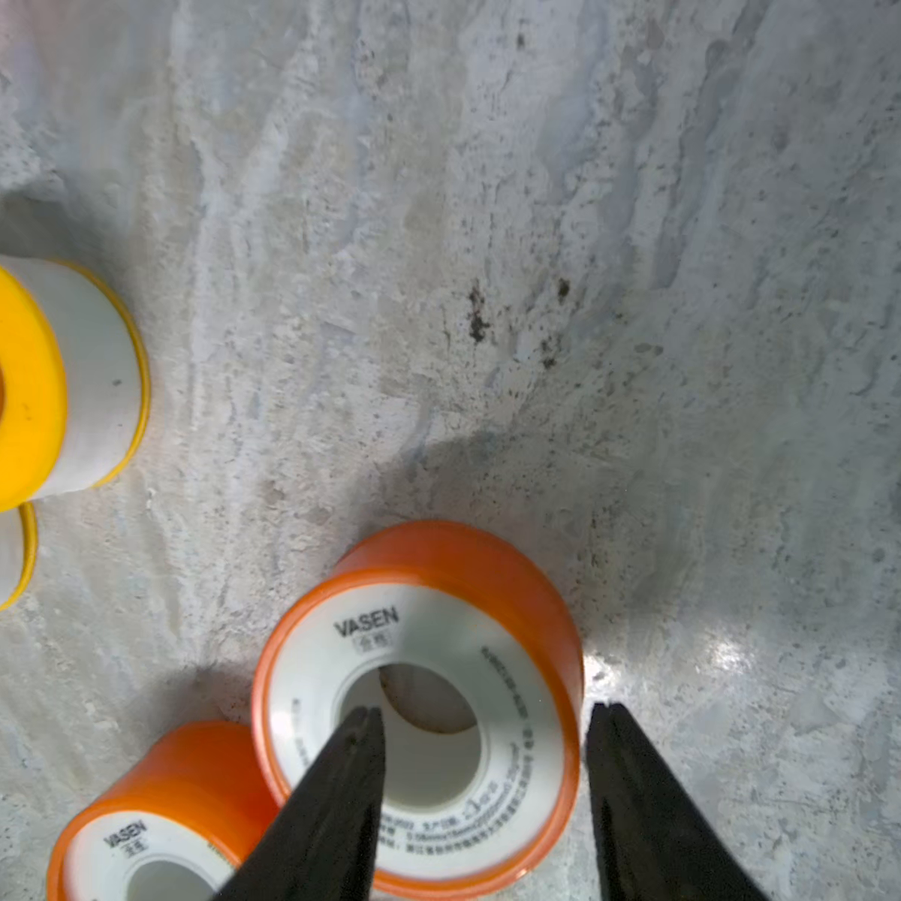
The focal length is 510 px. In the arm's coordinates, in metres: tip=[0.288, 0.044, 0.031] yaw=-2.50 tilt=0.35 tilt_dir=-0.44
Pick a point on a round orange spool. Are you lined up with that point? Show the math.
Round orange spool: at (437, 598)
Going straight down, the gripper lands at: (478, 730)
Error right in the picture: about -0.008 m
Error up in the picture: about 0.025 m
Picture right, in the arm's axes = (cos(yaw), sin(yaw)) = (cos(-2.50), sin(-2.50)) = (-0.801, -0.598)
Picture up, in the arm's axes = (-sin(yaw), cos(yaw)) = (0.598, -0.801)
Move = error right * picture right + error up * picture up = -0.008 * (-0.801, -0.598) + 0.025 * (0.598, -0.801) = (0.021, -0.015) m
Goal = tip + move = (0.288, 0.044) + (0.021, -0.015) = (0.309, 0.029) m
Distance to move = sqrt(0.021^2 + (-0.015)^2) = 0.026 m
Lined up (within 0.02 m)? 0.026 >= 0.02, so no
